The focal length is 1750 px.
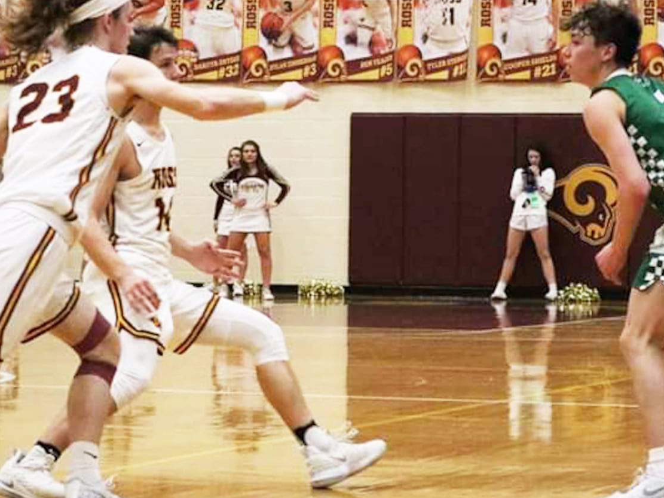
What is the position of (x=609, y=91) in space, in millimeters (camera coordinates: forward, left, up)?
(5970, -951, 538)

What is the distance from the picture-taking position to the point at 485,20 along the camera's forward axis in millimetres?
22468

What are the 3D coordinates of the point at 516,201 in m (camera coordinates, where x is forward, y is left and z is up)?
(22.17, -2.34, 0.61)

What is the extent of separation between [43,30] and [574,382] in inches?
243

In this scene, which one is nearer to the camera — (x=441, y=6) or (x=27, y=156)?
(x=27, y=156)

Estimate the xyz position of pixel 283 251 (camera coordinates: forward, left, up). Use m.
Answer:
(23.33, 0.65, -0.03)

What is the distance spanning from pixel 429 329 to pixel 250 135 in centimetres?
798

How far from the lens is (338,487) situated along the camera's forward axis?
6548mm

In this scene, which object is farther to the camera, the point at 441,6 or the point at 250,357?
the point at 441,6

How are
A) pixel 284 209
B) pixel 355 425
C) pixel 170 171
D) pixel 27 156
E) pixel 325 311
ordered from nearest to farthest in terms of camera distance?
pixel 27 156, pixel 170 171, pixel 355 425, pixel 325 311, pixel 284 209

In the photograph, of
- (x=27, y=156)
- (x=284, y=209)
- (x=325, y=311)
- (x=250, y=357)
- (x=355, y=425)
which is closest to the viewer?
(x=27, y=156)

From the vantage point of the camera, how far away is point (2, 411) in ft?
29.3

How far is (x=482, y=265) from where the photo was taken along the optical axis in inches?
895

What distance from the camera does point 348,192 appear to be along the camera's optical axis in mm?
23170

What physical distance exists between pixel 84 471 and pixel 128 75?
49.3 inches

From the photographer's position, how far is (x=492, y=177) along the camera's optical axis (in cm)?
2261

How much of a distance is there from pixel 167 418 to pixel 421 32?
14491 mm

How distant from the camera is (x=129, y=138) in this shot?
6.37 m

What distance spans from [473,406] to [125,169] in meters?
3.63

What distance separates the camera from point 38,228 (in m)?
5.11

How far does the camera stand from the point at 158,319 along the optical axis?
20.4 feet

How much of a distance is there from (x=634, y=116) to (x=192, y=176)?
18030mm

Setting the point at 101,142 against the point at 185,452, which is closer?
the point at 101,142
